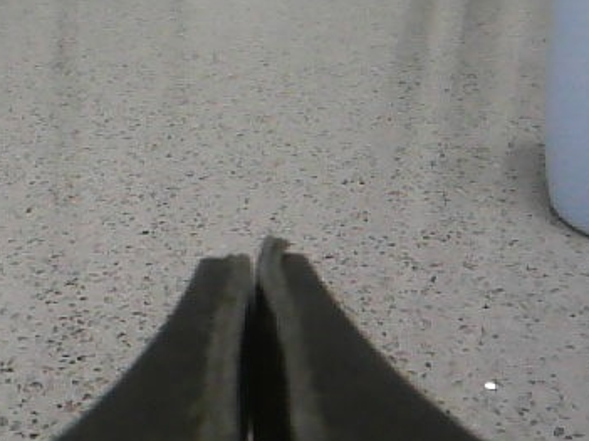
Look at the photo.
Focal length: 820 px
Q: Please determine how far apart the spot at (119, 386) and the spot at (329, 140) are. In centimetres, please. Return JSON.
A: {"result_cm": 30.5}
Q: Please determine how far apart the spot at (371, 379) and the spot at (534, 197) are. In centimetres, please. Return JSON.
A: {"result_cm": 27.2}
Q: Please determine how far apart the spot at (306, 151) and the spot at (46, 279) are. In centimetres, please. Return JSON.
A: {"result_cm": 13.9}
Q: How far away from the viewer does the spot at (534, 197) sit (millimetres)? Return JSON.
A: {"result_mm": 341}
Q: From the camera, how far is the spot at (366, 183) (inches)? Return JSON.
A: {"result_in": 13.6}
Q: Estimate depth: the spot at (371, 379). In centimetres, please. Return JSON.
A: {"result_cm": 8.5}
